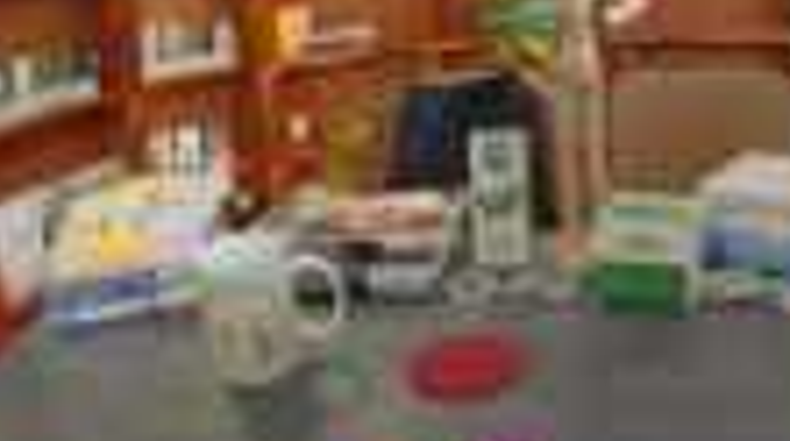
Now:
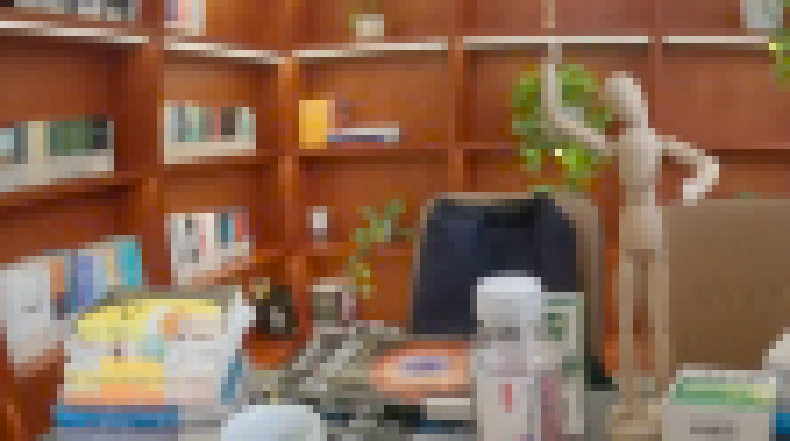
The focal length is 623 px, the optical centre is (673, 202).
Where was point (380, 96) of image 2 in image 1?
[355, 0]
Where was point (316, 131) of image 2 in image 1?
[294, 39]
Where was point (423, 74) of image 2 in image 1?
out of view
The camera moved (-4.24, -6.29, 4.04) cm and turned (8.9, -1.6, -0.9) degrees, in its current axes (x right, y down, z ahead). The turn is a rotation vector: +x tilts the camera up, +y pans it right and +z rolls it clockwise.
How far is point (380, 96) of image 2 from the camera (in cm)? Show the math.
Match in image 1: (355, 0)
Lens distortion: too large to triangulate
Depth ≈ 246.2 cm
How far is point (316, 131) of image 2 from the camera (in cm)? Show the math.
Match in image 1: (294, 39)
Lens distortion: too large to triangulate
Depth ≈ 233.0 cm
